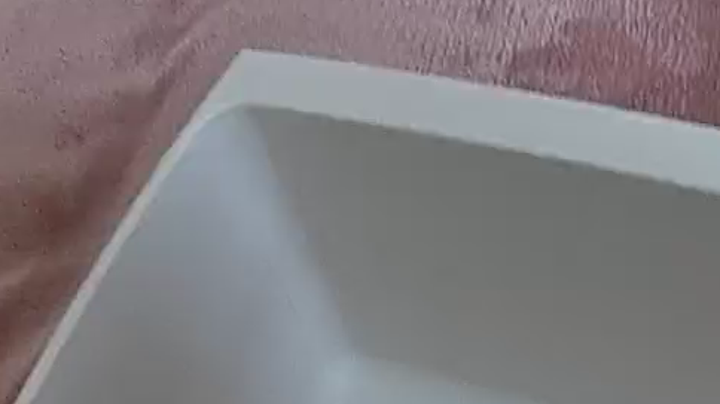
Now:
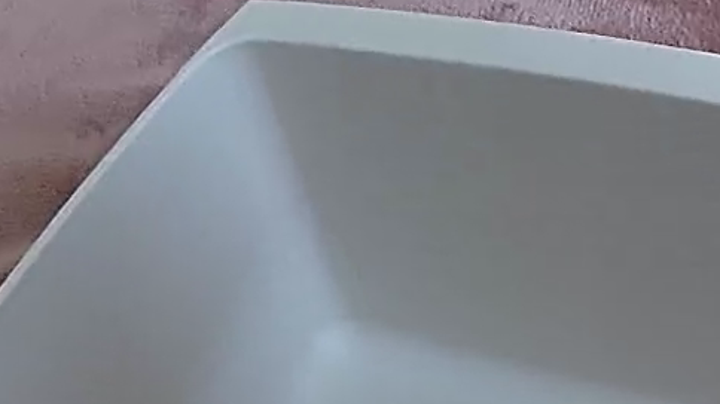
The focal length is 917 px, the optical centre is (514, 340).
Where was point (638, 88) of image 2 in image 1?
[666, 181]
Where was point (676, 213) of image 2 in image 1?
[696, 289]
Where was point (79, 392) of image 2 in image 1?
out of view
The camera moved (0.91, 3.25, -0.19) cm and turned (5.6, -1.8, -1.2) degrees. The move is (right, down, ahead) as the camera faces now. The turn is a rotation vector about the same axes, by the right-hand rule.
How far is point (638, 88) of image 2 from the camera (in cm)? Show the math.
Match in image 1: (666, 181)
Lens distortion: too large to triangulate
Depth by eye ≈ 15.4 cm
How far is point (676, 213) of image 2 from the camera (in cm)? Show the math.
Match in image 1: (696, 289)
Lens distortion: small
With the camera's turn undone = (696, 289) rotated by (-5.6, 1.8, 1.2) degrees = (726, 383)
Shift in y = 383 - 213 = 170 px
Pixels from centre = 383 - 340 = 43 px
Depth = (focal length × move down - pixels from centre × move ahead) / shift = (917 × 3.25 - 43 × (-0.19)) / 170 = (2980.25 - (-8.17)) / 170 = 2988.42 / 170 = 17.6 cm
